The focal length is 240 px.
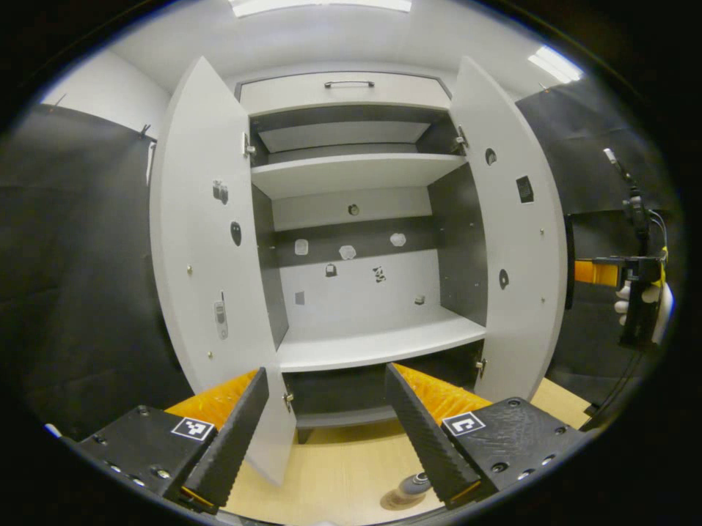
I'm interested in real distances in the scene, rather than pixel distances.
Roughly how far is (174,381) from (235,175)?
3.222 feet

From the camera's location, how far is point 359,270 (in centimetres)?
67.8

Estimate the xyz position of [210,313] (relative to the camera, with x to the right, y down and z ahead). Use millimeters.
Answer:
(-141, 59, 201)

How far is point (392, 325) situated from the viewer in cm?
59.3

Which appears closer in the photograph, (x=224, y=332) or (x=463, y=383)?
(x=224, y=332)

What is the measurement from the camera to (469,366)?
491 millimetres

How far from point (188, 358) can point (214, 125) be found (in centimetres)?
31.9

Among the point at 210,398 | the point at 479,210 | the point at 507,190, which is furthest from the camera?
the point at 479,210

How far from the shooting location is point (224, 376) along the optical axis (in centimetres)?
19.5

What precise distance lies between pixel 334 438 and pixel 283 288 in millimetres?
521

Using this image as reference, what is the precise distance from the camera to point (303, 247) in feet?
2.147

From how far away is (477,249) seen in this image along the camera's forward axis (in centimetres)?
47.2

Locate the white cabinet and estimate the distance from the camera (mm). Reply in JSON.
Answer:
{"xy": [364, 343], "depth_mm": 488}

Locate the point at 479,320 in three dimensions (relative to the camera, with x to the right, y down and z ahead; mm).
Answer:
(306, 150, 480)

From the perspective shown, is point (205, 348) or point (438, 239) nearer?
point (205, 348)

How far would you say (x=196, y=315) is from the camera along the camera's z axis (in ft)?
0.578

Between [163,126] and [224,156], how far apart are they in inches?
5.42

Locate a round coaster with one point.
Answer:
(394, 502)

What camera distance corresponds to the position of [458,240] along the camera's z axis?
0.555m
